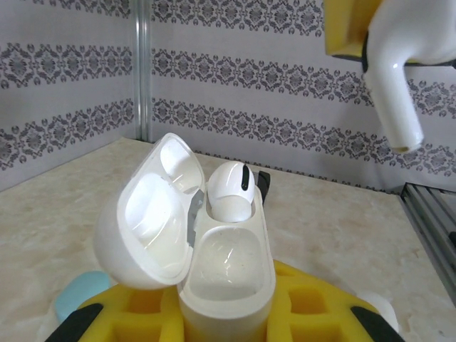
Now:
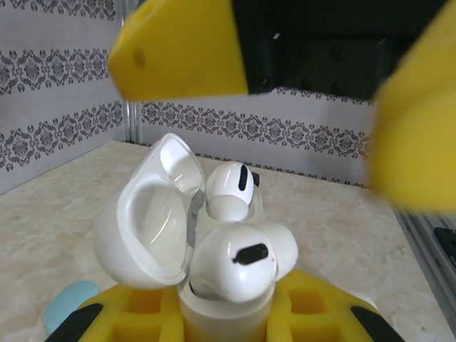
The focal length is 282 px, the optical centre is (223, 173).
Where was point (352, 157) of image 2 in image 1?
[363, 159]
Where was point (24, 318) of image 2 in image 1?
[35, 306]
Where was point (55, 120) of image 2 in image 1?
[68, 115]
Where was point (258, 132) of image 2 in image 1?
[269, 132]
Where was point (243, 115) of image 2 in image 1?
[254, 116]
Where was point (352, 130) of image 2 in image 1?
[364, 133]
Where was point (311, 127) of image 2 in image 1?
[322, 128]
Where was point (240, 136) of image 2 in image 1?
[250, 136]
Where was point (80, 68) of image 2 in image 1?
[95, 64]
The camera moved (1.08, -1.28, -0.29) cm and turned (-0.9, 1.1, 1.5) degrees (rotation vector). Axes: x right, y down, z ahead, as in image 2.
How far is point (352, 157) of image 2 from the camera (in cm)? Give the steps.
Match in image 1: (363, 159)
Lens distortion: small
Without the rotation = (363, 159) rotated by (0.9, -1.1, -1.5) degrees = (356, 151)
Shift in y = 151 - 157 = -6 px, too small to triangulate
Depth: about 70.3 cm
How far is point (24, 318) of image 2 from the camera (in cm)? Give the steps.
Match in image 1: (35, 306)
Lens distortion: small
Without the rotation = (35, 306) rotated by (0.9, -1.1, -1.5) degrees = (32, 307)
Shift in y = 307 - 318 = -11 px
Pixels from centre = 307 - 173 = 134 px
Depth = (focal length * move down - pixels from centre * move ahead) / shift = (282 * (-1.28) - 134 * (-0.29)) / (-11) = (-360.96 - (-38.86)) / (-11) = -322.1 / (-11) = 29.3 cm
